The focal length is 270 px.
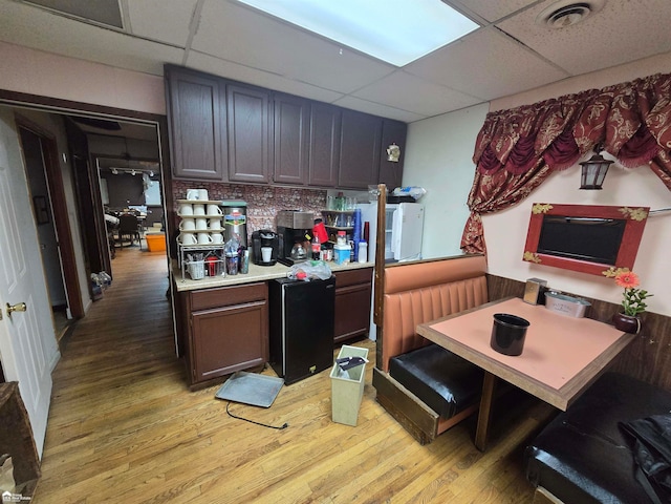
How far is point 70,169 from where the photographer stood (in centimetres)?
333

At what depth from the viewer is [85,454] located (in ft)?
5.00

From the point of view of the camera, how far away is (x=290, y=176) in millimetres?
2482

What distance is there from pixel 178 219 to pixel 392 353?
6.75 ft

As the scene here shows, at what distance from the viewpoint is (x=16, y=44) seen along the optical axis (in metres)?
1.67

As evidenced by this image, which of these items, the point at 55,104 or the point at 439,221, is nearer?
the point at 55,104

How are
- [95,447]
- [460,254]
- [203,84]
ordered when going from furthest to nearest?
[460,254] > [203,84] > [95,447]

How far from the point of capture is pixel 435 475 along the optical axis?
1484mm

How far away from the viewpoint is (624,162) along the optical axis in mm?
1706

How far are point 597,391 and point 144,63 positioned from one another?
353 centimetres

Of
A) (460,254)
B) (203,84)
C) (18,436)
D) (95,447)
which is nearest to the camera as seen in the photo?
(18,436)

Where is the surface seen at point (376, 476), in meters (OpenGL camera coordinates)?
(0.22, -1.21, -1.47)

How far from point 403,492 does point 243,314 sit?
4.77 ft

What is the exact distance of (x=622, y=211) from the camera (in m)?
1.71

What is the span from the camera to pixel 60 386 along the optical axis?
6.66 ft

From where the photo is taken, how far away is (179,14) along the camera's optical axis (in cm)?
135

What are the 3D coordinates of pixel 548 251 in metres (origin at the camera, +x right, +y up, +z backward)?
(1.61, 0.00, -2.05)

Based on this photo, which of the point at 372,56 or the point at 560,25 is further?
the point at 372,56

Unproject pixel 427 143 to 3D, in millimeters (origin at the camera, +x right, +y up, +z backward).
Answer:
(982, 1161, -2908)

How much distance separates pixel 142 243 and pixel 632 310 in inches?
394

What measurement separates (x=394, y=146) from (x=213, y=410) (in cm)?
294

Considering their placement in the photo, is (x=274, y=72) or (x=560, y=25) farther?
(x=274, y=72)

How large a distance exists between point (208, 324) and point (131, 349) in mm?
1257
